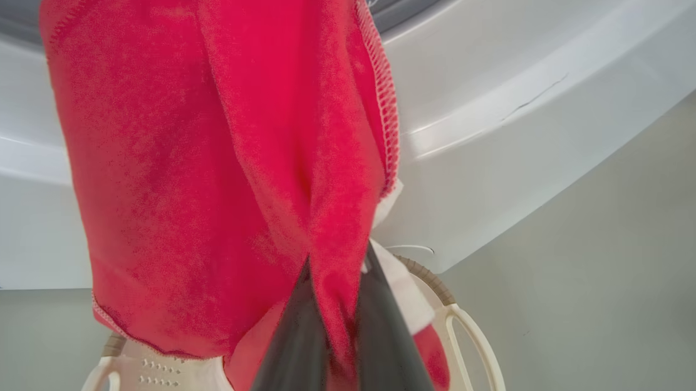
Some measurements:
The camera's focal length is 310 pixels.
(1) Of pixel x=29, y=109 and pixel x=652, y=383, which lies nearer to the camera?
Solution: Pixel x=29, y=109
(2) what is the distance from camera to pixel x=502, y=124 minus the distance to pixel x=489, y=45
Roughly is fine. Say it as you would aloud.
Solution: Twenty-six millimetres
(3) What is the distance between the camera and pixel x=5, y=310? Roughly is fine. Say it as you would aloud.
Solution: Three hundred six millimetres
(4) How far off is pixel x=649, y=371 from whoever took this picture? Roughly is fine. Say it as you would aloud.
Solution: Four hundred eighty-two millimetres
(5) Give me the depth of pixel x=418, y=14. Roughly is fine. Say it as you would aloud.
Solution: One hundred twenty-one millimetres
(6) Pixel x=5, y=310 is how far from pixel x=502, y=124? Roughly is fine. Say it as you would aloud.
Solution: Five hundred seven millimetres
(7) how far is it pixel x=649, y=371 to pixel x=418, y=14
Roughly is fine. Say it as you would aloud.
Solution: Six hundred eighty-eight millimetres
